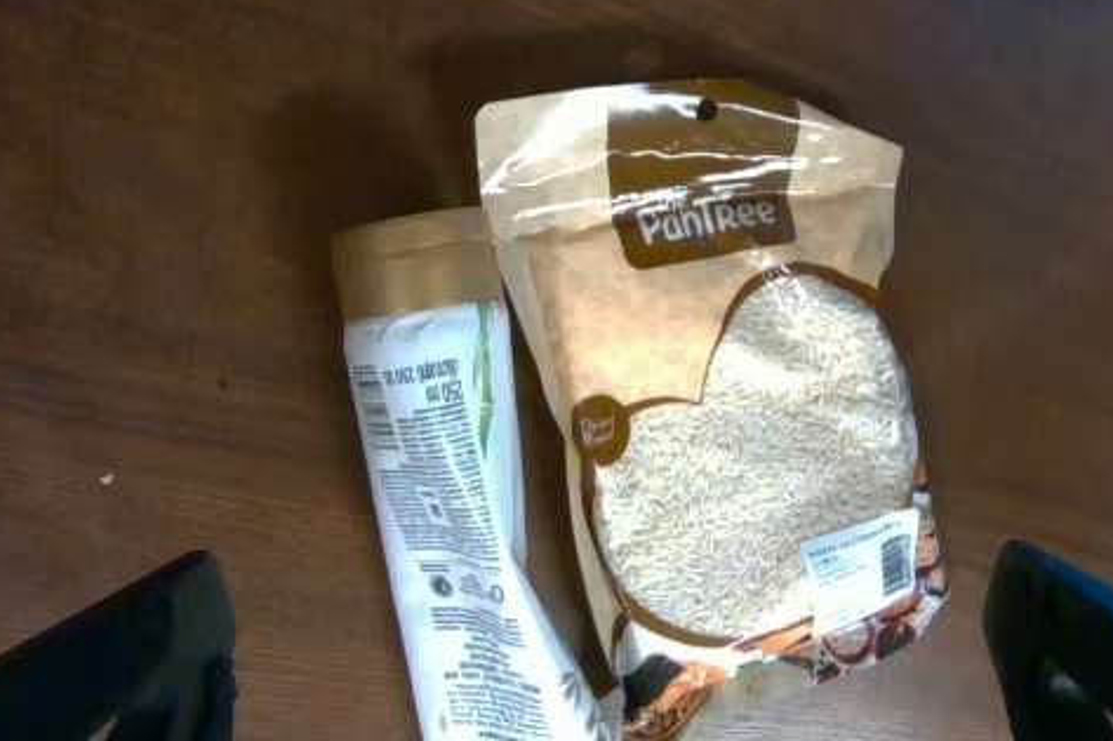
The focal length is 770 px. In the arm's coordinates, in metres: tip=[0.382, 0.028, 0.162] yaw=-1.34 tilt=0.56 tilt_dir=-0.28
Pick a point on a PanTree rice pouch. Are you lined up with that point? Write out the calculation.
PanTree rice pouch: pixel (688, 198)
Going straight down, the gripper lands at: (480, 449)
Gap right in the image ~ 0.077 m
Gap up in the image ~ 0.082 m
Image right, in the arm's axes = (cos(yaw), sin(yaw)) = (cos(-1.34), sin(-1.34)) = (0.229, -0.973)
Image up, in the arm's axes = (-sin(yaw), cos(yaw)) = (0.973, 0.229)
Move = gap right * image right + gap up * image up = 0.077 * (0.229, -0.973) + 0.082 * (0.973, 0.229) = (0.097, -0.056) m
Goal = tip + move = (0.382, 0.028) + (0.097, -0.056) = (0.479, -0.028) m
Length of the move = sqrt(0.097**2 + (-0.056)**2) = 0.112 m
Lined up (within 0.02 m)? 0.112 >= 0.02, so no
